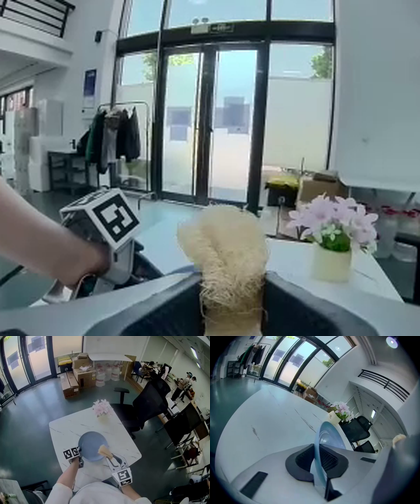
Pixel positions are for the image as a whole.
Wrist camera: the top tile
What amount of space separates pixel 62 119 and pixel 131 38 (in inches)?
78.33

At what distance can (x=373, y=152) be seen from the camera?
202.7 centimetres

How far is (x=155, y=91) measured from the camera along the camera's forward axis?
3137mm

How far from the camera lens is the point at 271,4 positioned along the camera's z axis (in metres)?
2.477

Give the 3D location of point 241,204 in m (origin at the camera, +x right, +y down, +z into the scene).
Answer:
(0.446, 0.513, 2.912)

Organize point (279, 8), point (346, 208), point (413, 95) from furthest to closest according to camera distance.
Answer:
point (279, 8) > point (413, 95) > point (346, 208)

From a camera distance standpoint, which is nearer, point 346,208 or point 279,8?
point 346,208

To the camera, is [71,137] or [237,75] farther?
[71,137]

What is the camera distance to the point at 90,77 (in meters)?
3.257

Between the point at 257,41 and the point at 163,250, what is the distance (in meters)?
2.953

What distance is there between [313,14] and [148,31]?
8.451 ft

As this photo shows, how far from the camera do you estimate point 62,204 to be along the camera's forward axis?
2.867 meters

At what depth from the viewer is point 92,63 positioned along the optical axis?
3214mm

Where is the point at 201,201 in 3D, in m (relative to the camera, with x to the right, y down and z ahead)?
(-0.129, 0.498, 3.118)

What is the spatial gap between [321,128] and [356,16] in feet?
5.059

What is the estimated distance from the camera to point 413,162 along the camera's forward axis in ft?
6.045

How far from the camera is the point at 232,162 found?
2915 mm

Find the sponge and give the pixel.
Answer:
(228, 261)
